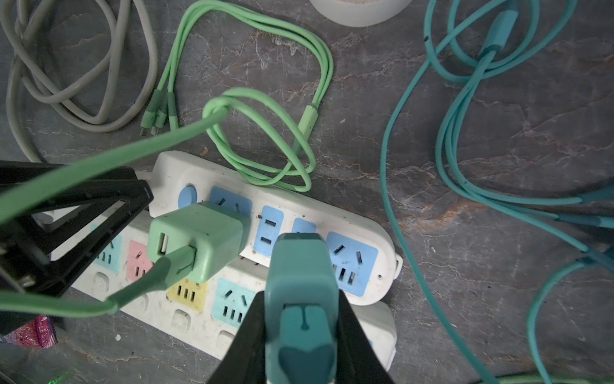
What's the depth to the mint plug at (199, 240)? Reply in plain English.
It's about 0.115 m away.
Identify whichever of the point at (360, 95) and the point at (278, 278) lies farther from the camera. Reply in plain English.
The point at (360, 95) is further away.
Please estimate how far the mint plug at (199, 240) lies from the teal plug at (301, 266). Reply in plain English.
I'd say 0.064 m.
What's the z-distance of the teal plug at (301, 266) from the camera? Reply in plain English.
Somewhere near 0.082 m.
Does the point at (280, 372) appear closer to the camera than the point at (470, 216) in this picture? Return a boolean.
True
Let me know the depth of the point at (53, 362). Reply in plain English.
I'd estimate 0.262 m.
